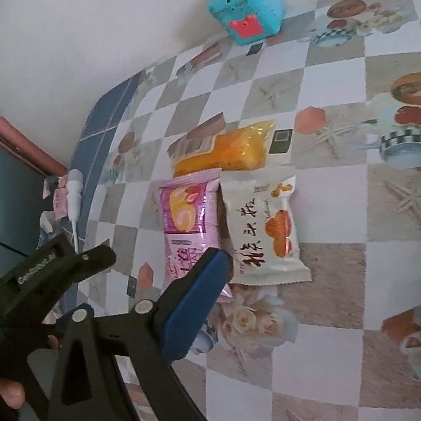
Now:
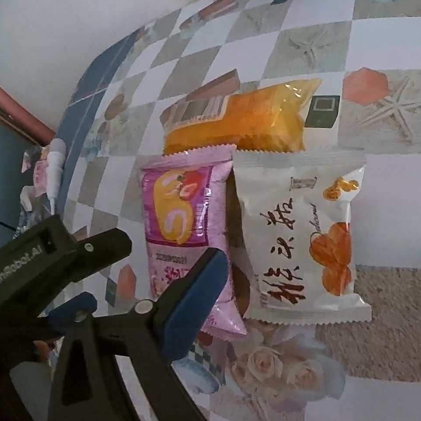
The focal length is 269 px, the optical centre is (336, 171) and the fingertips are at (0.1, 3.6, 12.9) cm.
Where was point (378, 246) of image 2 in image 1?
[314, 229]
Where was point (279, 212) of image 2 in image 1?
[247, 207]
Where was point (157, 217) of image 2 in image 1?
[172, 216]
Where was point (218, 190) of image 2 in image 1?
[211, 197]
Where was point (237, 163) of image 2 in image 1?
[222, 179]
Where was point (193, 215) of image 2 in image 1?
[195, 213]
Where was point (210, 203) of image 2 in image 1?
[206, 205]
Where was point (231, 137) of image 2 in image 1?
[218, 163]
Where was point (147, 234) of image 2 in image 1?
[165, 228]
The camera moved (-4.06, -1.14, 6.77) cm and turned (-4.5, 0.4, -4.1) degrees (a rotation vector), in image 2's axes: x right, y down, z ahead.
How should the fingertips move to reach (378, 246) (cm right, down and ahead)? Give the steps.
Match in image 1: (314, 229)
Lens distortion: small
Without the rotation = (314, 229) rotated by (4.5, -0.4, 4.1) degrees = (309, 206)
Disparity in x = 309 - 378 = -69 px
Pixels from centre = 309 - 336 = -27 px
Depth = (focal length · move right - pixels from centre · move ahead) / disparity = (269 · (-4.06) - (-27) · 6.77) / (-69) = (-1092.14 - (-182.79)) / (-69) = -909.35 / (-69) = 13.2 cm
Right of the camera ≈ 2.1 cm
Down from the camera ≈ 3.8 cm
From the fingertips = (right, down, depth) - fingertips = (2.1, 3.8, 13.2) - (0.1, 3.6, 12.9) = (2.0, 0.2, 0.3) cm
If I closed now, would that point be between the fingertips? maybe
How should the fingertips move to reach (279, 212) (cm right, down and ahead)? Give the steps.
Match in image 1: (247, 207)
Lens distortion: too large to triangulate
Depth ≈ 11.4 cm
Right of the camera = (x - centre x) · depth / focal length = (279 - 336) · 11.4 / 269 = -2.4 cm
Down from the camera = (y - centre y) · depth / focal length = (212 - 171) · 11.4 / 269 = 1.7 cm
From the fingertips = (right, down, depth) - fingertips = (-2.4, 1.7, 11.4) - (0.1, 3.6, 12.9) = (-2.5, -1.9, -1.5) cm
If I closed now, would that point be between the fingertips? no
